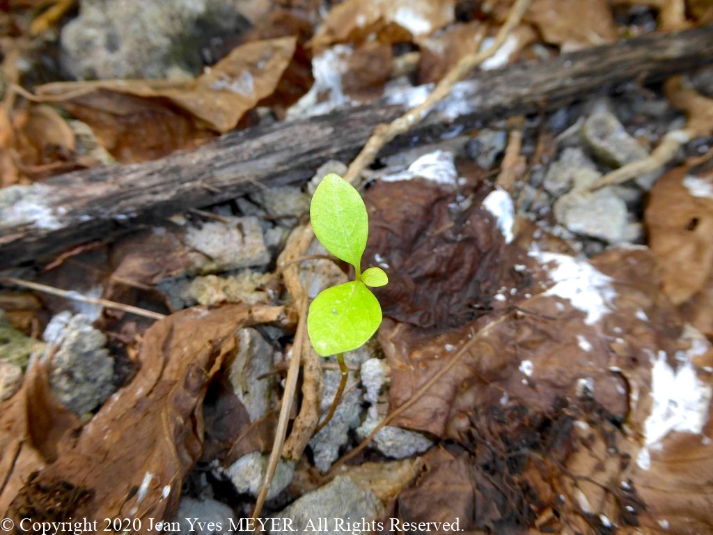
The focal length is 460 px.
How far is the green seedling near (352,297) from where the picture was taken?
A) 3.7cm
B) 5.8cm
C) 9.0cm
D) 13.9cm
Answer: C)
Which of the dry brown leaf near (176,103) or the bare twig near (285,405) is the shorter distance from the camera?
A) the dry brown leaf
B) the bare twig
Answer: B)
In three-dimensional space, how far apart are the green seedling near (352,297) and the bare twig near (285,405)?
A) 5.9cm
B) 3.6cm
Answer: B)
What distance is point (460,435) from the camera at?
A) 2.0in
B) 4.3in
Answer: B)
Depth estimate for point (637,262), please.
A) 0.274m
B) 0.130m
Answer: B)
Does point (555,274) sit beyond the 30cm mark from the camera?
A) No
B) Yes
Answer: A)
